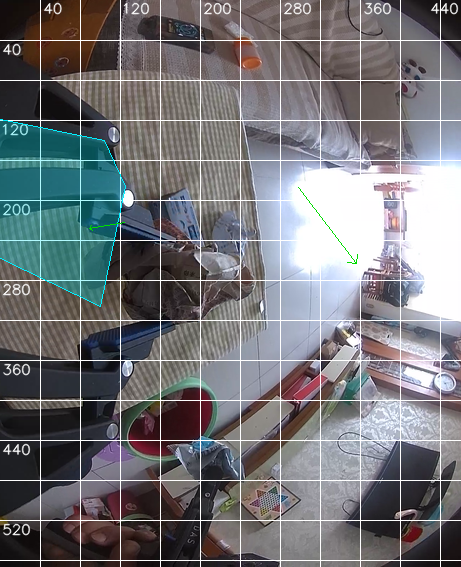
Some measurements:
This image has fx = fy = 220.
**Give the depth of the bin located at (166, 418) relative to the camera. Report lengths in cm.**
53.1 cm

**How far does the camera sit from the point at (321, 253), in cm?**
152.9 cm

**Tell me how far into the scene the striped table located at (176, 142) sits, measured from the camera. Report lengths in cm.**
27.6 cm

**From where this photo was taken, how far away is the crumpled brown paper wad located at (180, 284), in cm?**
9.9 cm

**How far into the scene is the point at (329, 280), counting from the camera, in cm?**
171.3 cm

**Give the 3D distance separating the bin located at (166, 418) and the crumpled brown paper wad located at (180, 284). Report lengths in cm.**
60.0 cm

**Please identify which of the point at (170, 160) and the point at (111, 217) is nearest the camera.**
the point at (111, 217)

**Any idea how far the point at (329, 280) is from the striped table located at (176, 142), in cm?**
175.7 cm

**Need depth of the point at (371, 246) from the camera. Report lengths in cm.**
258.9 cm

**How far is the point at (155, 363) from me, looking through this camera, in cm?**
32.7 cm

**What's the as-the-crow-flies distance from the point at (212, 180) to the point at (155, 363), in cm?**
31.3 cm

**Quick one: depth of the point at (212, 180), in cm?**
33.1 cm

